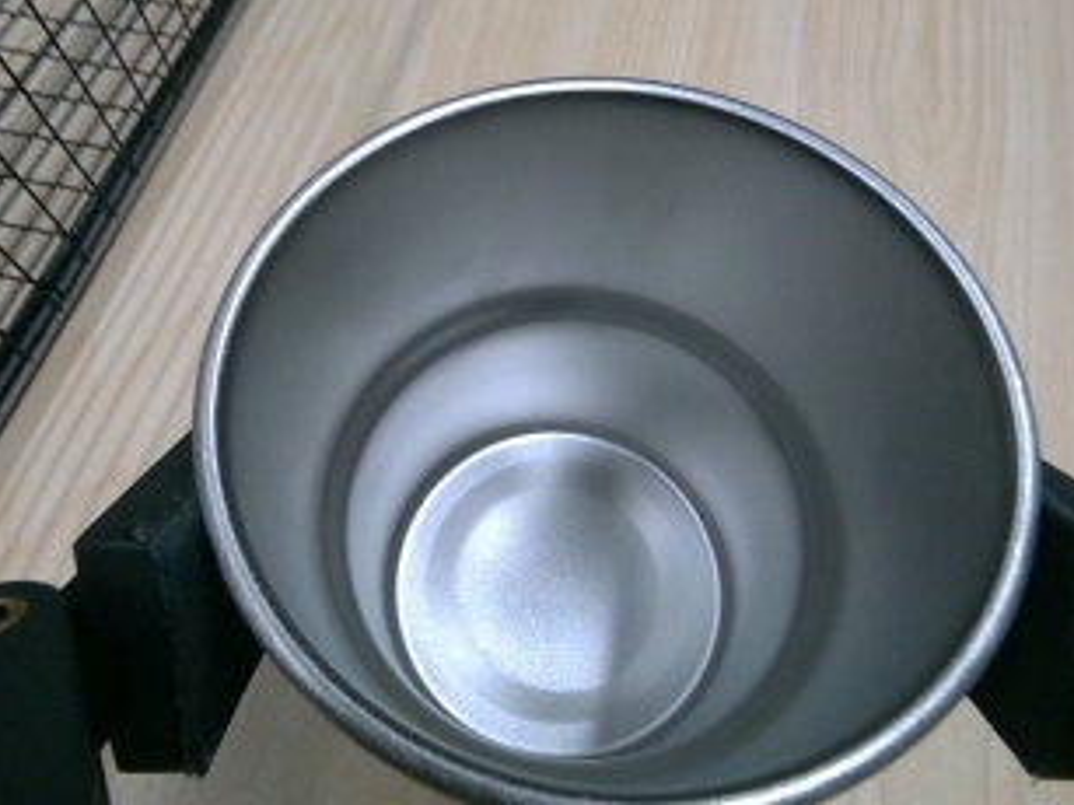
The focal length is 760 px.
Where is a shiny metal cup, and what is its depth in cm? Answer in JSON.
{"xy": [620, 481], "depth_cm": 12.3}
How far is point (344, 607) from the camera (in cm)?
8.8
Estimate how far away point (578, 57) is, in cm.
21.2
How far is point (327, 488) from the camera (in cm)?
8.9
